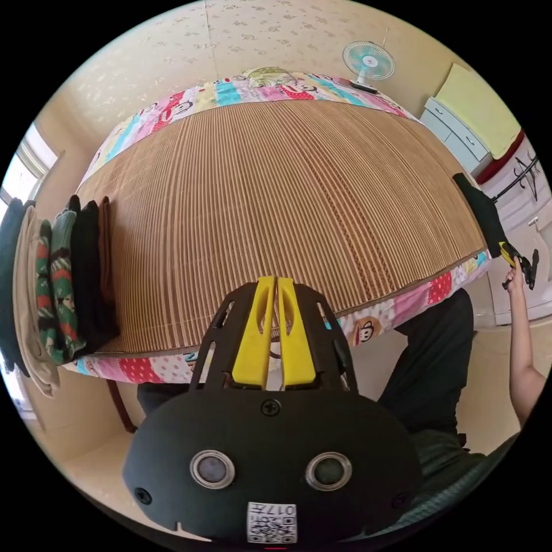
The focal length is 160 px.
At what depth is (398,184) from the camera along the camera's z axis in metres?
0.371

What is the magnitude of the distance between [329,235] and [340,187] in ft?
0.499

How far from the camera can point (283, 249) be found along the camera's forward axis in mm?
319

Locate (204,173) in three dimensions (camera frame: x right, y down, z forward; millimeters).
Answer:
(-204, -294, 358)

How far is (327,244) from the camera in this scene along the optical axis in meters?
0.327

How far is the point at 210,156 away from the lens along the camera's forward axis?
0.375m

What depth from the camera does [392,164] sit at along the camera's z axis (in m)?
0.388

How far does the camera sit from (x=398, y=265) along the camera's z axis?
12.40 inches

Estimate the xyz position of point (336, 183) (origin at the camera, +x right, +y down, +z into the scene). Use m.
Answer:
(0.147, -0.255, 0.360)

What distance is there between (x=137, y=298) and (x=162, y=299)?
0.266 ft

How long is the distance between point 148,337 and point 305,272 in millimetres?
370

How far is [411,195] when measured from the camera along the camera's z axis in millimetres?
359

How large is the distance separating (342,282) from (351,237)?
10.7 centimetres

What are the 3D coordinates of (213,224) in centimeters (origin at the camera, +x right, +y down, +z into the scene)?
(-14.7, -12.5, 32.7)

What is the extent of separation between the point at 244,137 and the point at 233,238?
389mm

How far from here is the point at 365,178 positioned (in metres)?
0.368

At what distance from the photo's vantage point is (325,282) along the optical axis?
0.308m

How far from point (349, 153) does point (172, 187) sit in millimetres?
548
